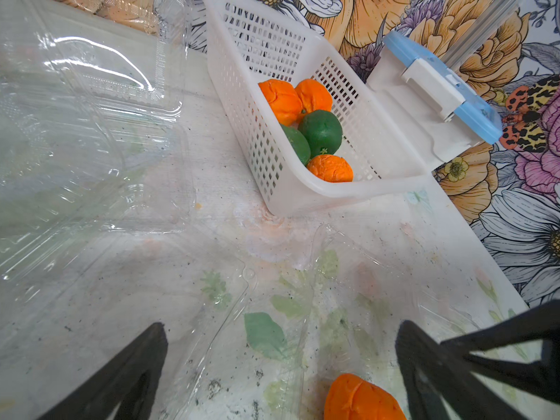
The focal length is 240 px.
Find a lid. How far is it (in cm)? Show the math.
Position in the image: (445, 86)
Endpoints: (385, 35), (497, 140)
Size in pixels = √((497 − 385)² + (140 − 35)²) = 154 px
Actual size ≈ 23.2 cm
Depth = focal length × actual size ÷ size in pixels = 240 × 23.2 ÷ 154 = 36.2 cm
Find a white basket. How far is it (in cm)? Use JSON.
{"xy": [260, 47], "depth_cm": 39.3}
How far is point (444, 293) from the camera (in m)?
0.366
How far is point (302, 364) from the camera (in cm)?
20.7
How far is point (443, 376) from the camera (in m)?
0.070
